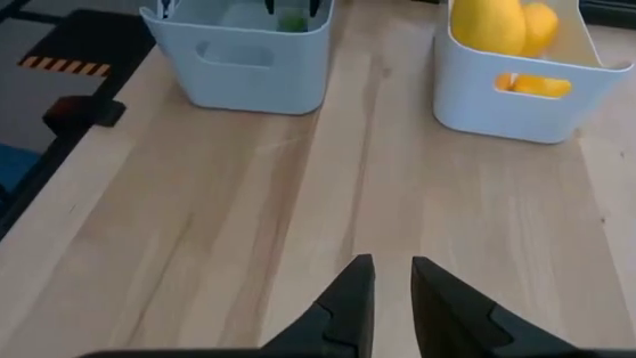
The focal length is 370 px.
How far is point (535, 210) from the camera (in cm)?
28.5
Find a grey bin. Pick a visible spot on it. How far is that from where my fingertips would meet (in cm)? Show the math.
Where the fingertips would meet: pixel (395, 269), depth: about 10.9 cm
Grey bin: pixel (250, 67), depth: about 28.1 cm
Forward = object depth - fingertip depth = 28.1 - 10.9 = 17.2 cm
Right of the fingertips: about -9.5 cm
Down from the fingertips: about -12.5 cm
Total distance = sqrt(forward^2 + right^2 + down^2) = sqrt(17.2^2 + (-9.5)^2 + (-12.5)^2) = 23.3 cm
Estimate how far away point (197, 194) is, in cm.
27.2
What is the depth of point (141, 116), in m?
0.314
